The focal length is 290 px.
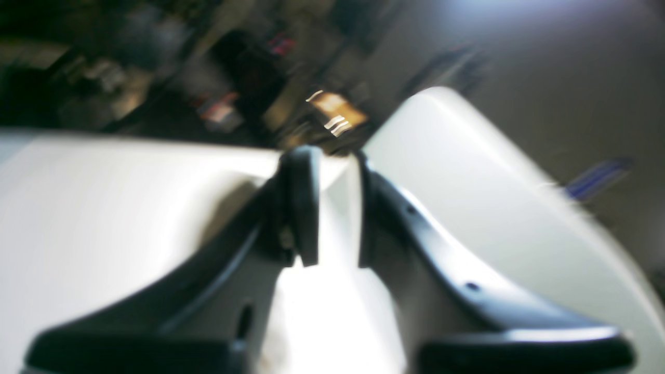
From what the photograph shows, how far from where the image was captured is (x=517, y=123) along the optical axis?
252.7 cm

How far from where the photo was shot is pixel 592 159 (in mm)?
2331

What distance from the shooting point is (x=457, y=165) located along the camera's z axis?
62.5 cm

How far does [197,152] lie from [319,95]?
25.55 inches

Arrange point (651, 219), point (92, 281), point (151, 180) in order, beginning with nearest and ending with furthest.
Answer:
1. point (92, 281)
2. point (151, 180)
3. point (651, 219)

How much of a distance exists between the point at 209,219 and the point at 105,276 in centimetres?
20.2

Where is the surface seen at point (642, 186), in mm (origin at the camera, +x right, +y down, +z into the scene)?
(2443, -5, 2205)

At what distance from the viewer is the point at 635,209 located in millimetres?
2243

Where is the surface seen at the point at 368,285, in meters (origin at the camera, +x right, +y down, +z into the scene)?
(0.093, 0.262, 0.758)

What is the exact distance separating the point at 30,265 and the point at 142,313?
1.549 ft

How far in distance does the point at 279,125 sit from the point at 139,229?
2.634ft

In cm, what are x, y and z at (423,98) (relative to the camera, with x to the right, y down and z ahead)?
(20.7, -20.5, 65.7)

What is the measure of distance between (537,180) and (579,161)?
2.48 meters

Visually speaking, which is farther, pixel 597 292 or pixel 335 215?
pixel 335 215

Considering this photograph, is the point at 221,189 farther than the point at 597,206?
No

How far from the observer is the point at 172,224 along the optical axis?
1.700ft

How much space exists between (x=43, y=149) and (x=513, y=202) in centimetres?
84.4

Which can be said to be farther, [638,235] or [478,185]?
[638,235]

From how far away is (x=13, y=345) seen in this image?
300mm

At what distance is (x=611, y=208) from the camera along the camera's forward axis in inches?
90.86

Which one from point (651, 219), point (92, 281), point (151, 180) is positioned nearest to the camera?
point (92, 281)

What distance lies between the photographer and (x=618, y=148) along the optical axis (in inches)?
88.74

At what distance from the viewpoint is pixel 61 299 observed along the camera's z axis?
0.35 metres
